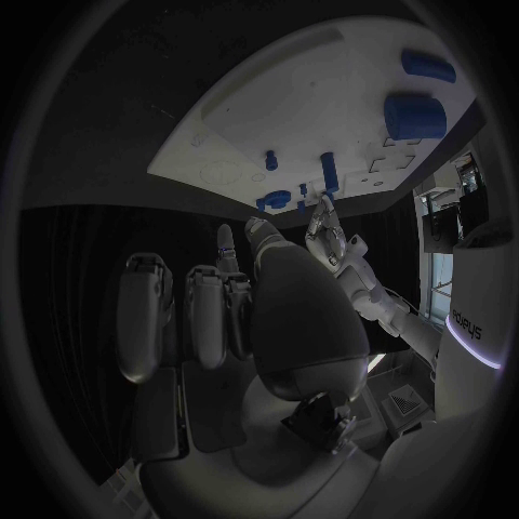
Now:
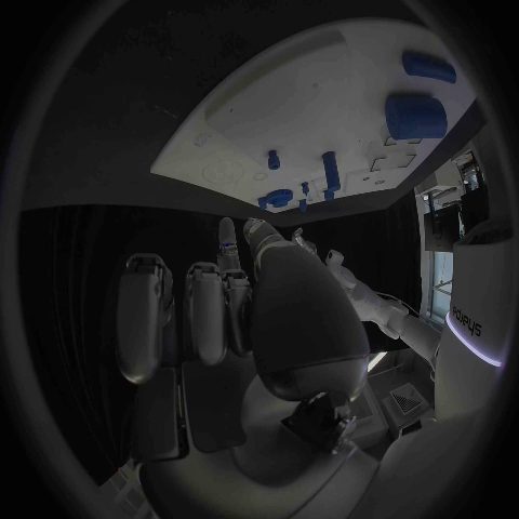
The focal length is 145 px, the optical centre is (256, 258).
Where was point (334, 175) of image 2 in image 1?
[333, 176]
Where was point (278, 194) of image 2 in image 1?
[276, 195]
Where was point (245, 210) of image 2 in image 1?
[244, 211]
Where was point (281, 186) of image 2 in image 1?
[279, 187]
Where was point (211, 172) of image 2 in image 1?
[208, 173]
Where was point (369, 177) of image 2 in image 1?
[367, 179]
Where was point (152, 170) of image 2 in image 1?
[149, 170]
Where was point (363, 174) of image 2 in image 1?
[362, 175]
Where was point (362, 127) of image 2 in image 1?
[361, 127]
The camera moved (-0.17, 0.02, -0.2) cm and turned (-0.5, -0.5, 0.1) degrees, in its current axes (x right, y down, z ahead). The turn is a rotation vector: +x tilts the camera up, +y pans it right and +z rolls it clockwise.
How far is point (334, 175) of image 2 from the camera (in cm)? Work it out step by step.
Same point in image 1: (333, 176)
Lens distortion: too large to triangulate
Depth by eye ≈ 14.5 cm
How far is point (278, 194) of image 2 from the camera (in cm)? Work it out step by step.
Same point in image 1: (276, 195)
Lens distortion: too large to triangulate
Depth by eye ≈ 28.7 cm
